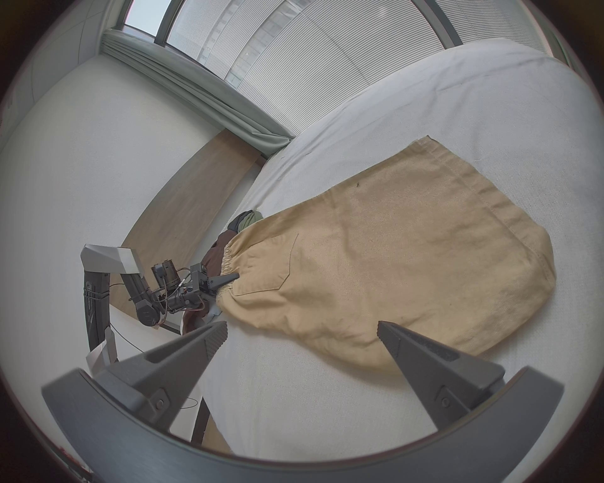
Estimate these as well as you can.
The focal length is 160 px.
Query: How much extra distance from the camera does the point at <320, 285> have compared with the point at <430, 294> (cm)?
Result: The point at <320, 285> is 8.6 cm farther back.
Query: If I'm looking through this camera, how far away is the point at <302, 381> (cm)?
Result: It's roughly 14.8 cm from the lens.
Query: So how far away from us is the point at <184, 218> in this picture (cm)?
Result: Roughly 86.0 cm from the viewpoint.
